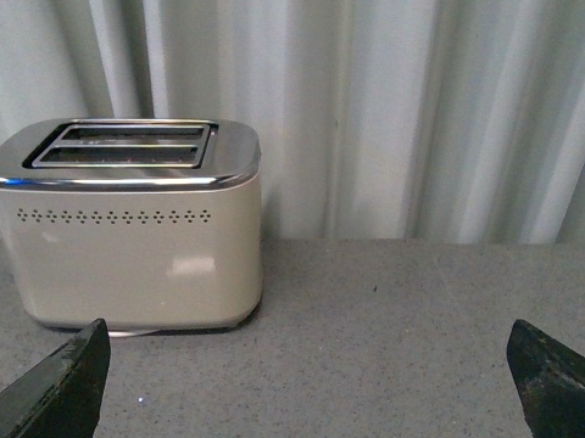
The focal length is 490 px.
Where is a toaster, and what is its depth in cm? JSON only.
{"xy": [129, 217], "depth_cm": 41.8}
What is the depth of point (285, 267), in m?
0.609
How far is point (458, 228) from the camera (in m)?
0.664
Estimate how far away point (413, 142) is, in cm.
59.4
